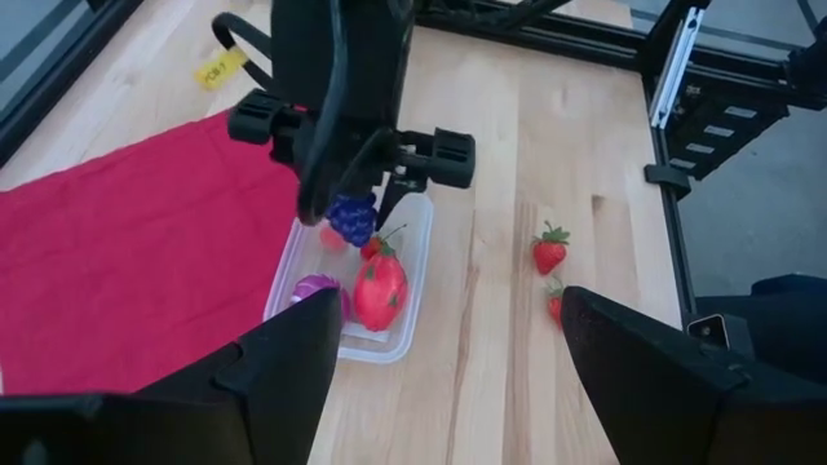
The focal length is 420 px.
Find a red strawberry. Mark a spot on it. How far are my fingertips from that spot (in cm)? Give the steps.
Where the fingertips would meet: at (455, 309), depth ≈ 11.0 cm
Red strawberry: at (549, 244), depth ≈ 43.0 cm
Ahead = object depth - fingertip depth = 43.0 - 11.0 = 32.0 cm
Right of the fingertips ≈ 12.6 cm
Down from the fingertips ≈ -1.0 cm
Total distance = sqrt(ahead^2 + right^2 + down^2) = sqrt(32.0^2 + 12.6^2 + (-1.0)^2) = 34.4 cm
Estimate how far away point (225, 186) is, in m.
0.443
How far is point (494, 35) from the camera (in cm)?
62.2
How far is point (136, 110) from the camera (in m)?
0.479
